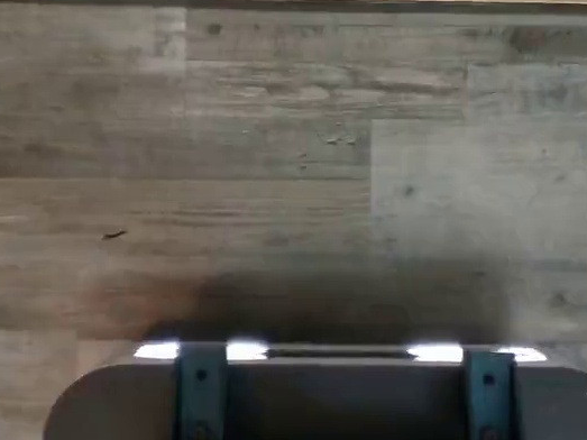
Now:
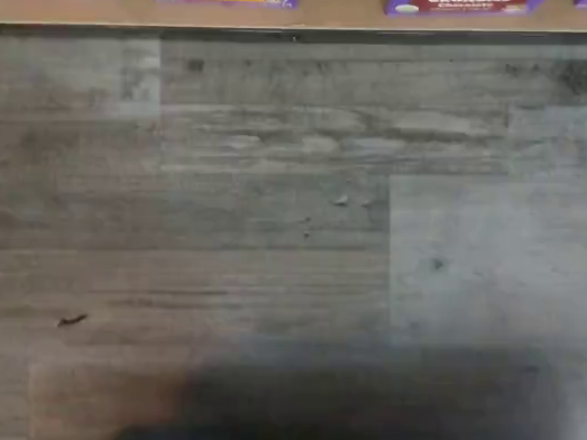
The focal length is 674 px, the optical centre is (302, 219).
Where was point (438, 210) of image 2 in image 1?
[409, 148]
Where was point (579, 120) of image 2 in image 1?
[523, 75]
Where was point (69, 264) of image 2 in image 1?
[111, 189]
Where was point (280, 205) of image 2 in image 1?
[282, 143]
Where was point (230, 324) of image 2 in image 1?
[242, 239]
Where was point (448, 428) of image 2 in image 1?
[416, 322]
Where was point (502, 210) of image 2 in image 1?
[461, 148]
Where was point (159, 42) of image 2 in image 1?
[185, 9]
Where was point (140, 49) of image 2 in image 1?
[170, 15]
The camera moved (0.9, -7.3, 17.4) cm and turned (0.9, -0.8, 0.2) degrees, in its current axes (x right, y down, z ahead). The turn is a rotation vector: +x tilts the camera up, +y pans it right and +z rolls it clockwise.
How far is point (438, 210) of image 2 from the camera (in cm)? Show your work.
Match in image 1: (409, 148)
Lens distortion: small
Without the rotation = (409, 148) rotated by (-0.9, 0.8, -0.2) degrees = (418, 158)
Disparity in y = 158 − 210 = -52 px
Pixels from centre = 158 − 219 = -61 px
Depth = (focal length × move down − pixels from centre × move ahead) / disparity = (674 × (-7.3) − (-61) × 17.4) / (-52) = (-4920.2 − (-1061.4)) / (-52) = -3858.8 / (-52) = 74.2 cm
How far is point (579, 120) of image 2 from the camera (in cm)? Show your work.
Match in image 1: (523, 75)
Lens distortion: small
Without the rotation = (523, 75) rotated by (-0.9, 0.8, -0.2) degrees = (532, 85)
Disparity in x = 532 − 579 = -47 px
Pixels from centre = 532 − 302 = 230 px
Depth = (focal length × move right − pixels from centre × move ahead) / disparity = (674 × 0.9 − 230 × 17.4) / (-47) = (606.6 − 4002) / (-47) = -3395.4 / (-47) = 72.2 cm
